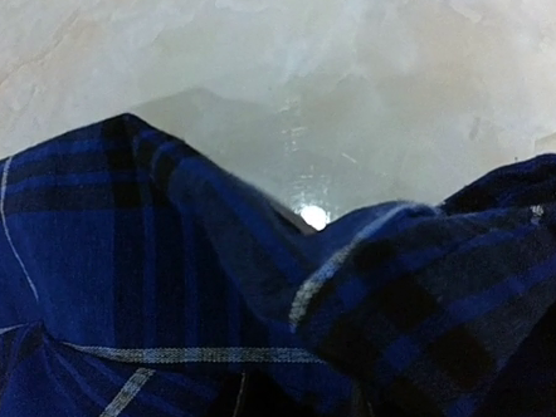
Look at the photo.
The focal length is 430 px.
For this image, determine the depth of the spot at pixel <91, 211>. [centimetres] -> 10.1 cm.
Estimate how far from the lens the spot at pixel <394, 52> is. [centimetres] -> 11.4 cm.
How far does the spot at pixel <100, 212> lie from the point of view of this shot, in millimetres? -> 101 mm.
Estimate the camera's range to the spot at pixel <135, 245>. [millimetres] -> 99 mm.
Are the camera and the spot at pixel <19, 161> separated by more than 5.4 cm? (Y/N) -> Y.
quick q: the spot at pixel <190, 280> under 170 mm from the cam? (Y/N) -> Y.
